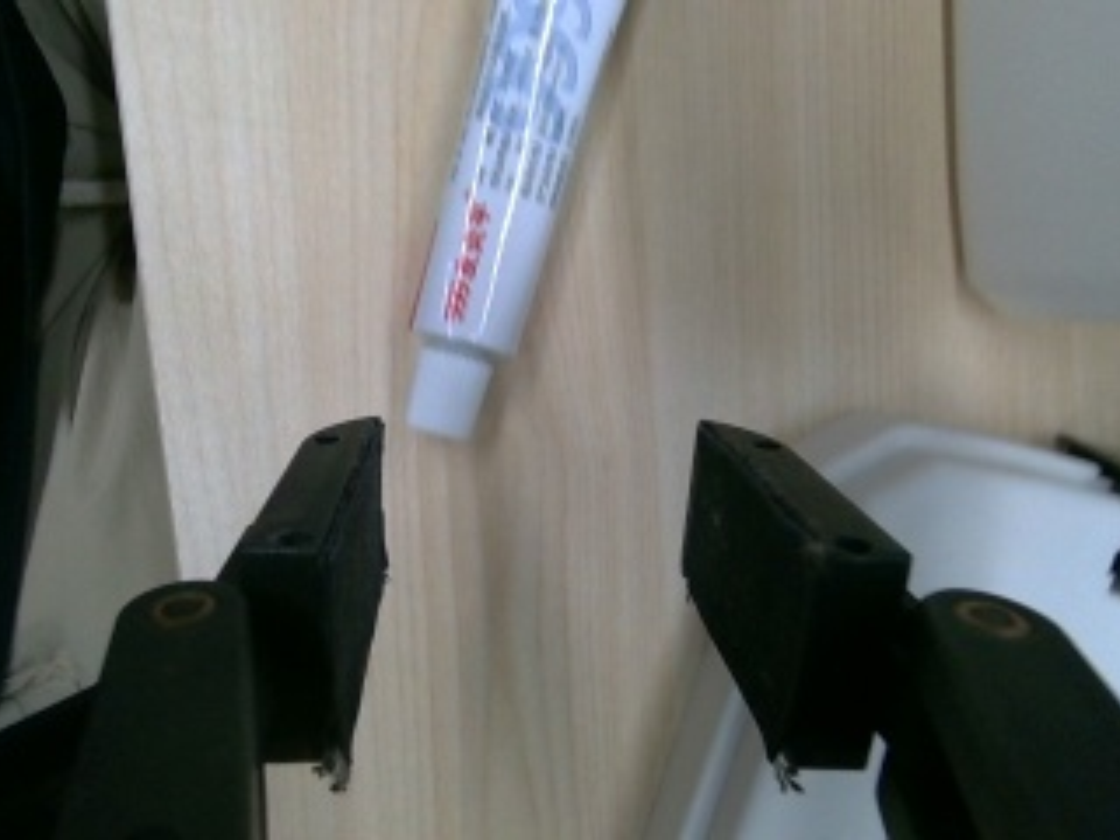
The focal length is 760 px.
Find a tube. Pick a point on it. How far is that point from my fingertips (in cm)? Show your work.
Where the fingertips would meet: at (521, 464), depth ≈ 11.2 cm
Tube: at (512, 194), depth ≈ 14.1 cm
Ahead = object depth - fingertip depth = 14.1 - 11.2 = 2.9 cm
Right of the fingertips ≈ 0.1 cm
Down from the fingertips ≈ -4.8 cm
Straight-line distance = sqrt(ahead^2 + right^2 + down^2) = sqrt(2.9^2 + 0.1^2 + (-4.8)^2) = 5.6 cm
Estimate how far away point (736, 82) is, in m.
0.159
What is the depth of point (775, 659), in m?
0.076
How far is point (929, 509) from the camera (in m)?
0.141
